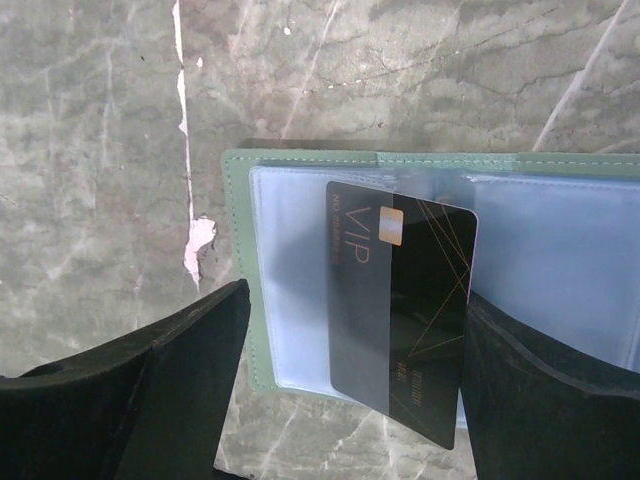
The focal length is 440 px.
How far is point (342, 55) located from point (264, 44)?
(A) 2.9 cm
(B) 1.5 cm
A

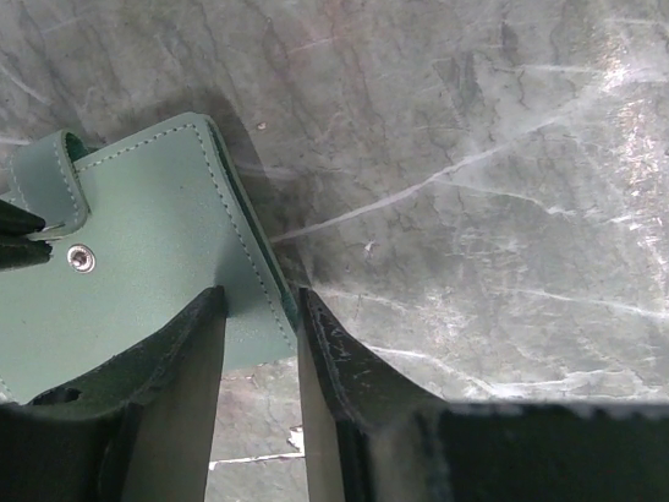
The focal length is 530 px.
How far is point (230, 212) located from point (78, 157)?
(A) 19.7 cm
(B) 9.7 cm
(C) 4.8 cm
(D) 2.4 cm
C

